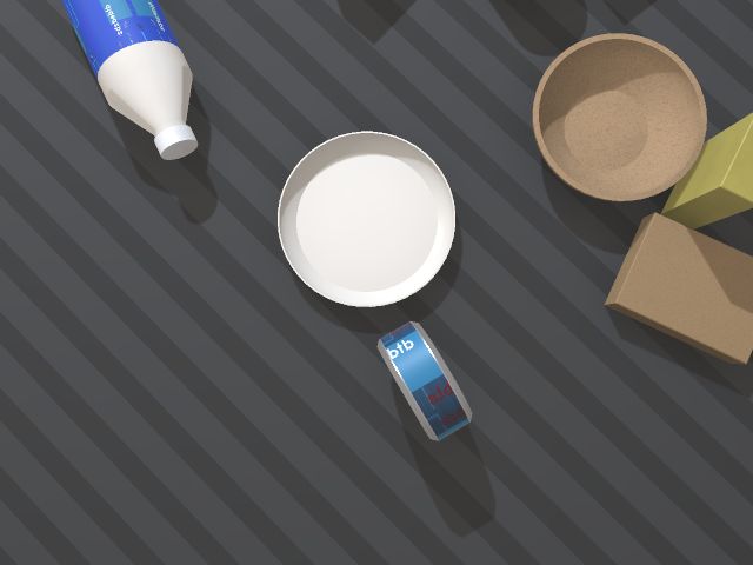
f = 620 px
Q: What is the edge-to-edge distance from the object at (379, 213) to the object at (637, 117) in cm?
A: 7.5
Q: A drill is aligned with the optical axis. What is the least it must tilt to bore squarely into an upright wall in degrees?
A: 84
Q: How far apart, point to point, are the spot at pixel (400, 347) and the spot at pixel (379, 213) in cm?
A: 12.9
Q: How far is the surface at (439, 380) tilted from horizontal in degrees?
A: 3
